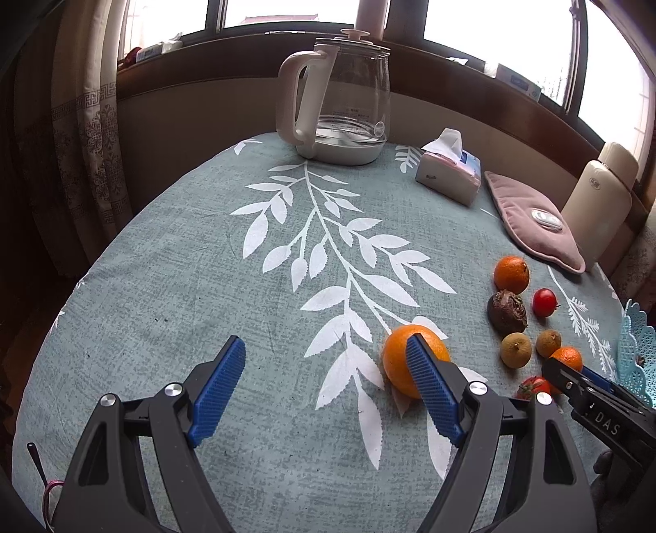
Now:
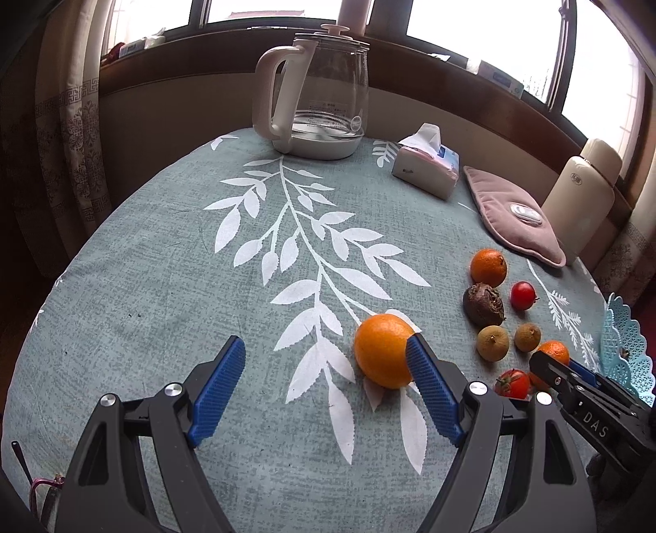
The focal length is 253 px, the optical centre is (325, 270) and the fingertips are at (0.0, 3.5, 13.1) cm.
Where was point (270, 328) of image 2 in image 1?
[300, 335]
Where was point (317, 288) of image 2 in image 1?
[346, 295]
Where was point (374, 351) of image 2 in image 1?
[400, 358]
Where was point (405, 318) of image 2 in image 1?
[432, 325]
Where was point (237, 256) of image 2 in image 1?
[265, 261]
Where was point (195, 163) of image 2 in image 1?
[219, 167]
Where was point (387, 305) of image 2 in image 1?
[415, 312]
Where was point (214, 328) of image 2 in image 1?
[244, 334]
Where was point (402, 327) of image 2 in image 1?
[428, 333]
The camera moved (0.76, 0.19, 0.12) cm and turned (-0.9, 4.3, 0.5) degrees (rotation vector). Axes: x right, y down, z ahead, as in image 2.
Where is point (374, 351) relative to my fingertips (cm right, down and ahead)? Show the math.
In image 1: (400, 358)
Lens distortion: too large to triangulate
Estimated depth ≈ 12.2 cm
Right of the camera ≈ 2.5 cm
Down from the camera ≈ 4.1 cm
From the fingertips = (right, down, depth) - fingertips = (2.5, 4.1, 12.2) - (0.0, 3.5, 13.1) = (2.5, 0.6, -0.9) cm
Would closing now pinch that exact spot? maybe
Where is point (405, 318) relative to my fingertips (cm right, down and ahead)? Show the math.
In image 1: (432, 325)
Lens distortion: small
With the camera's turn undone = (432, 325) rotated by (0.9, -4.3, -0.5) degrees = (410, 319)
Parallax in x = 410 - 405 = 5 px, too small to triangulate
Estimated depth ≈ 17.4 cm
Right of the camera ≈ 5.7 cm
Down from the camera ≈ 3.5 cm
From the fingertips = (right, down, depth) - fingertips = (5.7, 3.5, 17.4) - (0.0, 3.5, 13.1) = (5.7, 0.0, 4.3) cm
Would closing now pinch that exact spot? no
